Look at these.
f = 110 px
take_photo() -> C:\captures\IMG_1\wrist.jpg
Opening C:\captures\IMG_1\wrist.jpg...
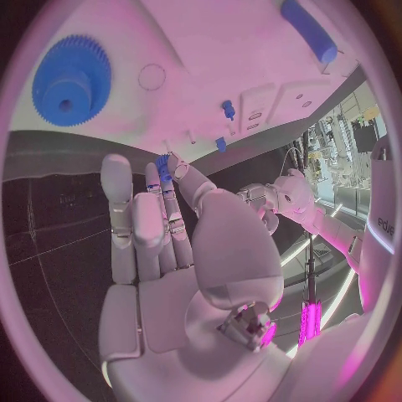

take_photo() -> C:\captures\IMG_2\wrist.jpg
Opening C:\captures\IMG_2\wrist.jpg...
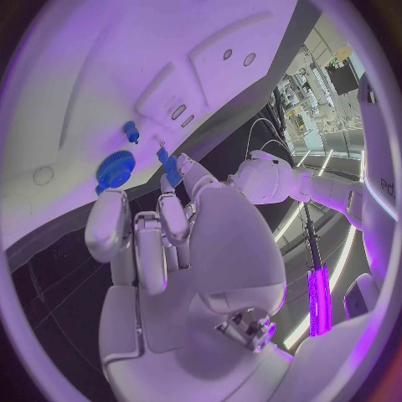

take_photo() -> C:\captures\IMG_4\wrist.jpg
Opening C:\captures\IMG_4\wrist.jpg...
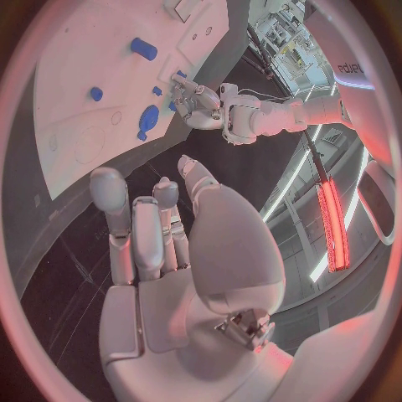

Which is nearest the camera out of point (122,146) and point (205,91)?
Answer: point (205,91)
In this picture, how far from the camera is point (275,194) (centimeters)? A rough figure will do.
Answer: 291 cm
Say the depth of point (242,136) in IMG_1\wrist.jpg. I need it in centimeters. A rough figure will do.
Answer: 25 cm
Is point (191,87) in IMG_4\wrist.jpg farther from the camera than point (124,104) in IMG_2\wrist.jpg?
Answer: yes
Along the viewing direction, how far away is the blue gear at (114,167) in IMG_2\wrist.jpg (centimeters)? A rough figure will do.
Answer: 12 cm
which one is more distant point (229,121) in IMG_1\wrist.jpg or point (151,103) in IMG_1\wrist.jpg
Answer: point (229,121) in IMG_1\wrist.jpg
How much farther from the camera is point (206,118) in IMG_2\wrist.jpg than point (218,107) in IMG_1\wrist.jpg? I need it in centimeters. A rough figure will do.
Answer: 9 cm
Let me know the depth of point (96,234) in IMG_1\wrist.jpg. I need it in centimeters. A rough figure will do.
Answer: 45 cm
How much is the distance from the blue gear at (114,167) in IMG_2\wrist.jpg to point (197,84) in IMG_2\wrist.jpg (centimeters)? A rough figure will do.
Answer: 14 cm
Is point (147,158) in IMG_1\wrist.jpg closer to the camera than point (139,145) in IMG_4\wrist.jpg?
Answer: yes
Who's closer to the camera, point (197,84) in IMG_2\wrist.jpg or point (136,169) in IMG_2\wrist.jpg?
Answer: point (197,84) in IMG_2\wrist.jpg
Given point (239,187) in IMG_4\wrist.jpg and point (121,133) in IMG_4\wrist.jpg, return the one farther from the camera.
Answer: point (239,187) in IMG_4\wrist.jpg
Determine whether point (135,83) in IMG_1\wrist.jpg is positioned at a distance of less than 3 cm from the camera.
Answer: no
